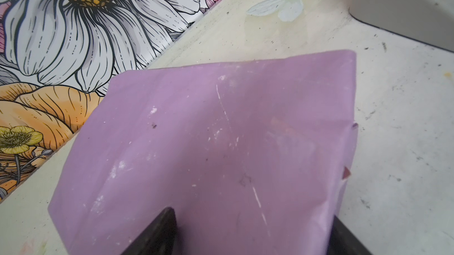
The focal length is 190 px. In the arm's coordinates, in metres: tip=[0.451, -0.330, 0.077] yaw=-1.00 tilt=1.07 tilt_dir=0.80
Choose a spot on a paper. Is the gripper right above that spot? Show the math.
Paper: at (217, 139)
Going straight down, the gripper lands at: (245, 221)
Error right in the image ≈ -0.011 m
Error up in the image ≈ 0.038 m
Image right, in the arm's axes = (cos(yaw), sin(yaw)) = (cos(-1.00), sin(-1.00)) = (0.540, -0.841)
Image up, in the arm's axes = (-sin(yaw), cos(yaw)) = (0.841, 0.540)
Move = error right × image right + error up × image up = -0.011 × (0.540, -0.841) + 0.038 × (0.841, 0.540) = (0.026, 0.030) m
Target = tip + move = (0.451, -0.330) + (0.026, 0.030) = (0.477, -0.300) m
Distance to move = √(0.026² + 0.030²) = 0.040 m
Lined up (within 0.02 m)? 0.040 ≥ 0.02, so no
